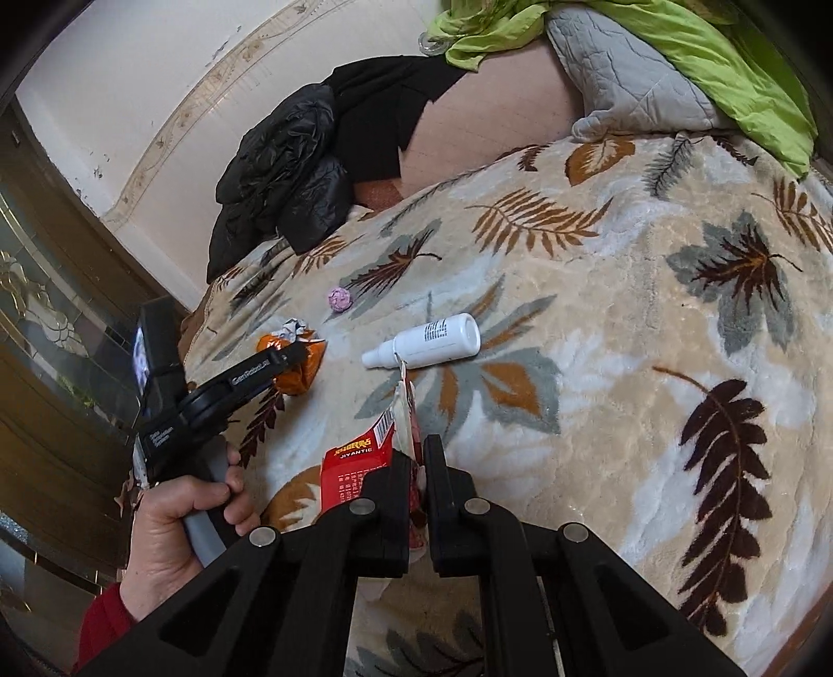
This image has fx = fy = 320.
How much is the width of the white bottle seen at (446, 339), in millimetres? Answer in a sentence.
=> The real-world width of the white bottle seen at (446, 339) is close to 28 mm.
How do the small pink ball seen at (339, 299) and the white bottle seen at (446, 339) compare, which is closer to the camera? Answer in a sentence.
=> Of the white bottle seen at (446, 339) and the small pink ball seen at (339, 299), the one nearer the lens is the white bottle.
